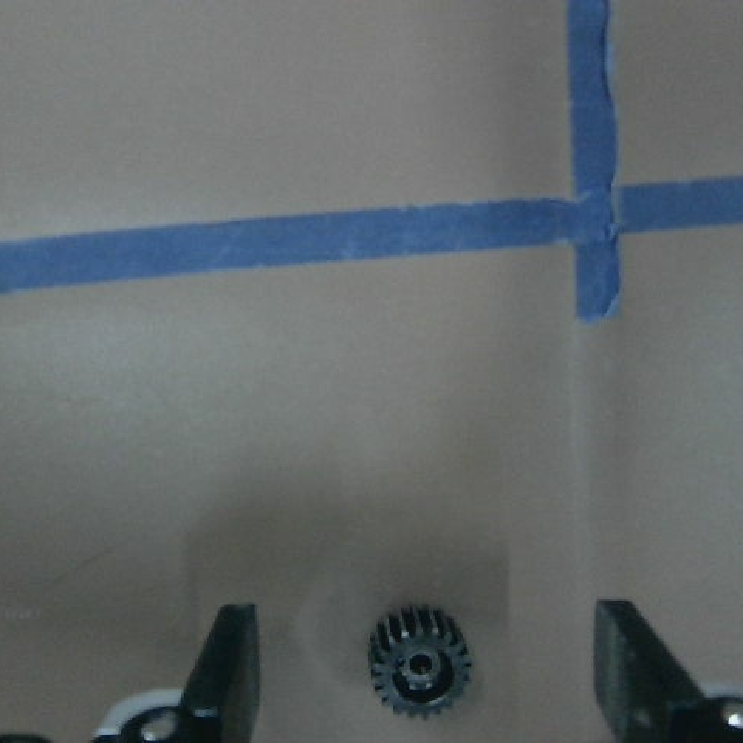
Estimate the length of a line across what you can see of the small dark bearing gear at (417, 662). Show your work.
Actual size ~ 2.2 cm
Edges: (372, 662), (469, 662)
Apparent size = 469 - 372 = 97 px
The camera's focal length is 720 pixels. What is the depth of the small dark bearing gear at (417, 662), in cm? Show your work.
Distance = focal length * actual size / apparent size = 720 * 2.2 / 97 = 16.3 cm
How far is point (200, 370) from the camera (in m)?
0.15
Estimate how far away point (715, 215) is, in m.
0.15
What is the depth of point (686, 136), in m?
0.15
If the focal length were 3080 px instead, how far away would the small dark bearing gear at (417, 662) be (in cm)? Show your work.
Distance = focal length * actual size / apparent size = 3080 * 2.2 / 97 = 69.9 cm
